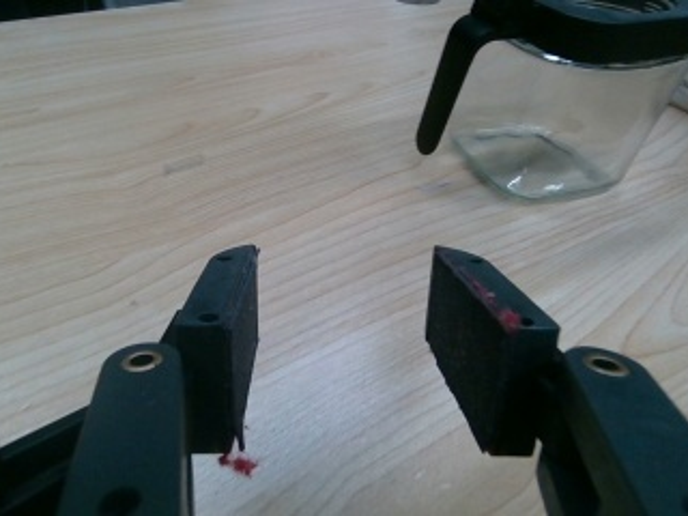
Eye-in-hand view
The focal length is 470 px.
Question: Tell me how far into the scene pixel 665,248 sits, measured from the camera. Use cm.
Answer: 21.6 centimeters or so.

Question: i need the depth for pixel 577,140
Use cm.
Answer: Roughly 20.9 centimeters from the viewpoint.

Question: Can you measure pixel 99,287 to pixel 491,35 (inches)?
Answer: Best guess: 7.1 inches.

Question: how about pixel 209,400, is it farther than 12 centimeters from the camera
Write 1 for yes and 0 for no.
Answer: 0

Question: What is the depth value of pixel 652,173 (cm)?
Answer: Roughly 26.2 centimeters from the viewpoint.

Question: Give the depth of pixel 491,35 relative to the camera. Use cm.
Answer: The depth is 18.9 centimeters.

